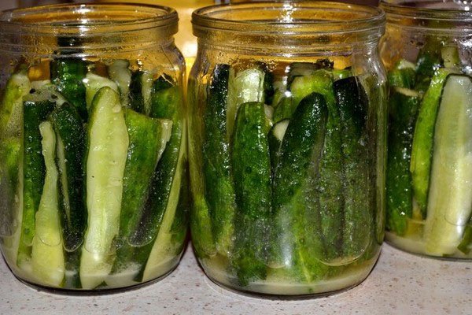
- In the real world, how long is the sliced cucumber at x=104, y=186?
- 0.10 m.
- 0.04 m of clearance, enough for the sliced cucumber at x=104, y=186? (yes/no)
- Yes.
